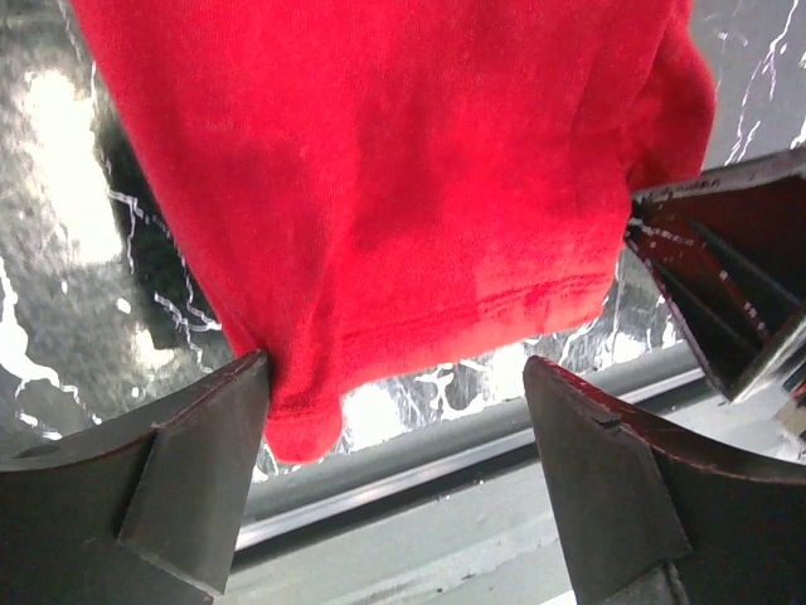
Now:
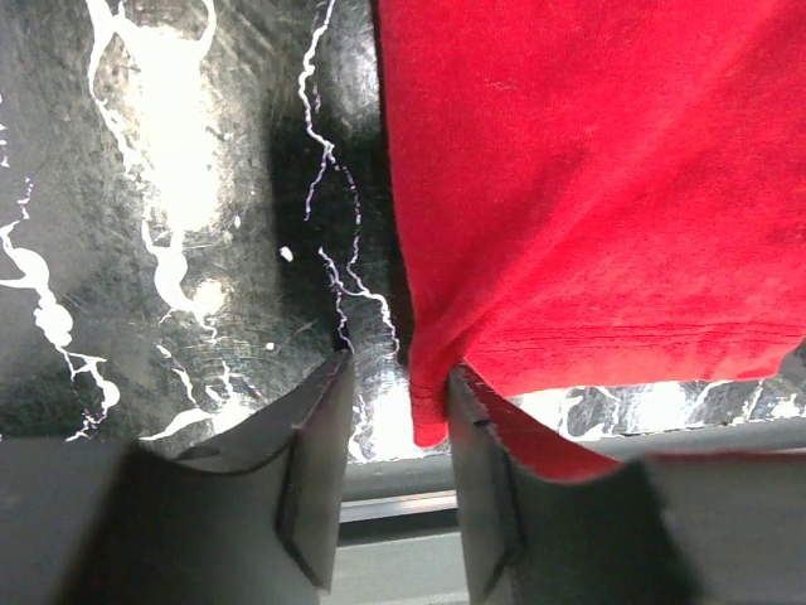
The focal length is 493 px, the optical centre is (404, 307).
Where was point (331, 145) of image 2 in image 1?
[135, 199]
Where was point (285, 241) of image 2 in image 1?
[118, 295]
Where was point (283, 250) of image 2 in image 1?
[119, 303]
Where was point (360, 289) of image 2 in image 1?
[206, 323]
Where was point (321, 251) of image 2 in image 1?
[157, 297]
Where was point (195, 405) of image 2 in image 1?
hidden
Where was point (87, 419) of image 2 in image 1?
out of view
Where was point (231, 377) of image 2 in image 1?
hidden
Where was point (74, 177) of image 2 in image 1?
out of view
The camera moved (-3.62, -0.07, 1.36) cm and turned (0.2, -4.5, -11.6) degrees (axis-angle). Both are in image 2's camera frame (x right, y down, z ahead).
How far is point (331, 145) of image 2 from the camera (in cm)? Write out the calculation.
Same point in image 1: (135, 199)
Lens distortion: small
With the camera's turn undone = (135, 199) rotated by (-0.2, 4.5, 11.6) degrees = (209, 159)
Shift in x = 209 - 331 = -122 px
Pixels from centre = 209 - 404 = -195 px
Depth = (focal length × move right - pixels from centre × move ahead) / shift = (493 × (-3.62) - (-195) × 1.36) / (-122) = (-1784.66 - (-265.2)) / (-122) = -1519.46 / (-122) = 12.5 cm
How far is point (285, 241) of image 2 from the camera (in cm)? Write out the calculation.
Same point in image 1: (118, 295)
Lens distortion: small
With the camera's turn undone = (118, 295) rotated by (-0.2, 4.5, 11.6) degrees = (175, 246)
Shift in x = 175 - 285 = -110 px
Pixels from centre = 175 - 404 = -229 px
Depth = (focal length × move right - pixels from centre × move ahead) / shift = (493 × (-3.62) - (-229) × 1.36) / (-110) = (-1784.66 - (-311.44)) / (-110) = -1473.22 / (-110) = 13.4 cm
